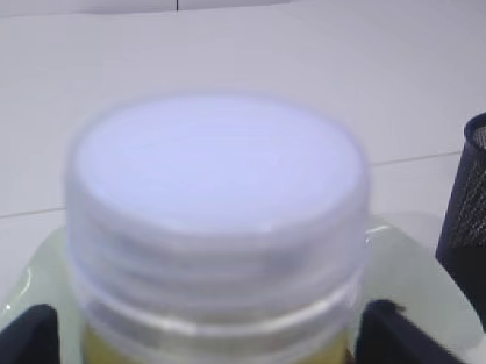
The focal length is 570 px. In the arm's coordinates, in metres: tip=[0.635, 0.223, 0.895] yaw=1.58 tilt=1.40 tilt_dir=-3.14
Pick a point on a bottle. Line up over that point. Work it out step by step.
Bottle: pixel (174, 329)
Where the gripper would land: below the picture
Offset right in the picture ~ -0.006 m
Offset up in the picture ~ -0.038 m (measured parallel to the ground, though from here the point appears above the landing spot)
Picture right, in the arm's axes = (cos(yaw), sin(yaw)) = (cos(1.58), sin(1.58)) = (-0.009, 1.000)
Picture up, in the arm's axes = (-sin(yaw), cos(yaw)) = (-1.000, -0.009)
Move = offset right * picture right + offset up * picture up = -0.006 * (-0.009, 1.000) + (-0.038) * (-1.000, -0.009) = (0.038, -0.006) m
New position = tip + move = (0.635, 0.223) + (0.038, -0.006) = (0.673, 0.217) m
Distance to move = sqrt(0.038**2 + (-0.006)**2) = 0.038 m
Lined up before the move (within 0.02 m)? 0.038 >= 0.02, so no
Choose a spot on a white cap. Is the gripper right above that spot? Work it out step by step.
White cap: pixel (190, 271)
Where the gripper would land: below the picture
Offset right in the picture ~ -0.004 m
Offset up in the picture ~ -0.038 m (measured parallel to the ground, though from here the point appears above the landing spot)
Picture right, in the arm's axes = (cos(yaw), sin(yaw)) = (cos(1.58), sin(1.58)) = (-0.009, 1.000)
Picture up, in the arm's axes = (-sin(yaw), cos(yaw)) = (-1.000, -0.009)
Move = offset right * picture right + offset up * picture up = -0.004 * (-0.009, 1.000) + (-0.038) * (-1.000, -0.009) = (0.038, -0.004) m
New position = tip + move = (0.635, 0.223) + (0.038, -0.004) = (0.673, 0.219) m
Distance to move = sqrt(0.038**2 + (-0.004)**2) = 0.038 m
Lined up (within 0.02 m)? 0.038 >= 0.02, so no
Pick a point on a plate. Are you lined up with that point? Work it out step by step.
Plate: pixel (404, 273)
Where the gripper would land: below the picture
Offset right in the picture ~ 0.108 m
Offset up in the picture ~ 0.152 m
Picture right, in the arm's axes = (cos(yaw), sin(yaw)) = (cos(1.58), sin(1.58)) = (-0.009, 1.000)
Picture up, in the arm's axes = (-sin(yaw), cos(yaw)) = (-1.000, -0.009)
Move = offset right * picture right + offset up * picture up = 0.108 * (-0.009, 1.000) + 0.152 * (-1.000, -0.009) = (-0.153, 0.107) m
New position = tip + move = (0.635, 0.223) + (-0.153, 0.107) = (0.482, 0.330) m
Distance to move = sqrt((-0.153)**2 + 0.107**2) = 0.187 m
Lined up (within 0.02 m)? 0.187 >= 0.02, so no
